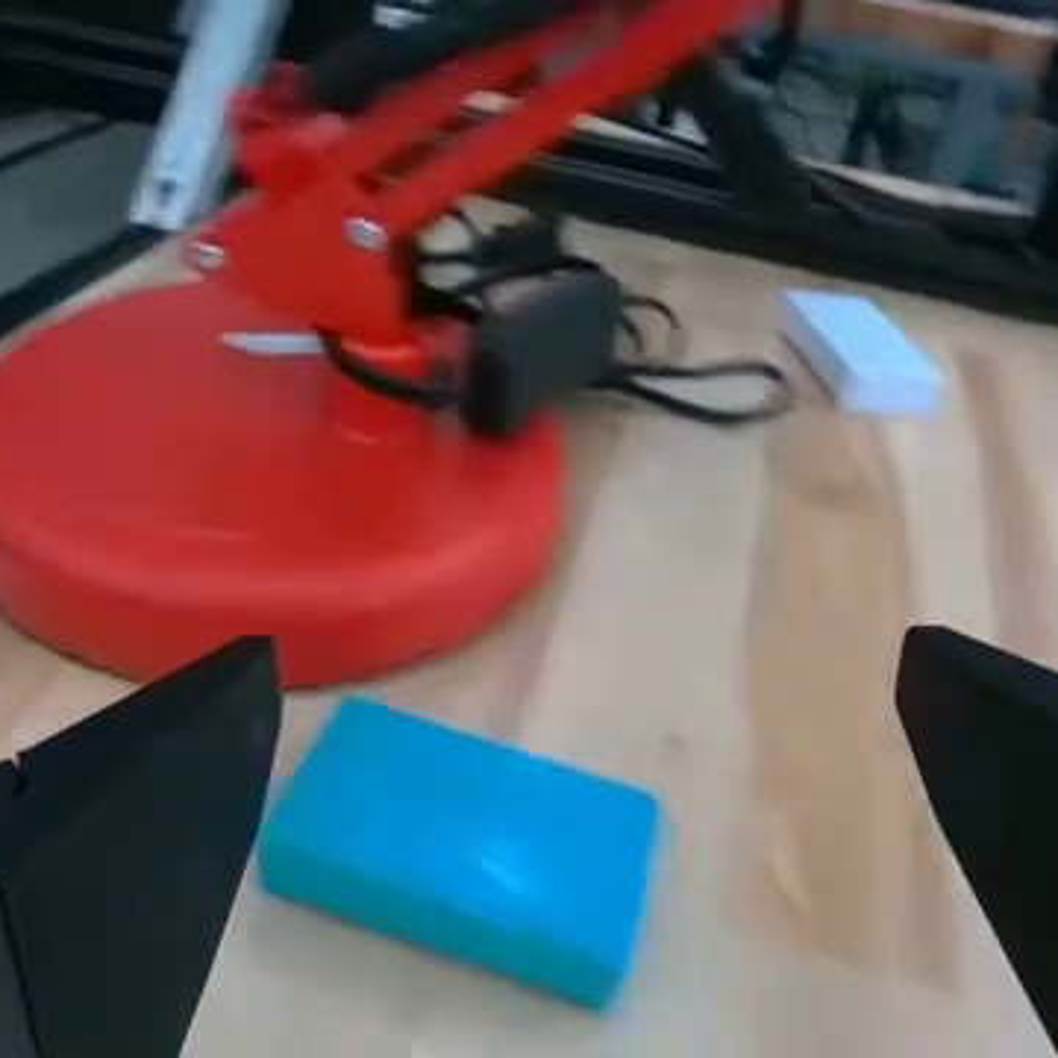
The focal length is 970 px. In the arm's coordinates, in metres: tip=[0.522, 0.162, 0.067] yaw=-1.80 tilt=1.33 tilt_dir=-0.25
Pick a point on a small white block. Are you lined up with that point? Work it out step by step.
Small white block: at (862, 348)
Where the gripper would land if it went straight down: (563, 980)
Gap right in the picture ≈ 0.111 m
Gap up in the picture ≈ 0.230 m
Picture right, in the arm's axes = (cos(yaw), sin(yaw)) = (cos(-1.80), sin(-1.80)) = (-0.227, -0.974)
Picture up, in the arm's axes = (-sin(yaw), cos(yaw)) = (0.974, -0.227)
Move = gap right × picture right + gap up × picture up = 0.111 × (-0.227, -0.974) + 0.230 × (0.974, -0.227) = (0.199, -0.160) m
Goal = tip + move = (0.522, 0.162) + (0.199, -0.160) = (0.721, 0.002) m
Length of the move = √(0.199² + (-0.160)²) = 0.255 m
Lined up (within 0.02 m)? 0.255 ≥ 0.02, so no
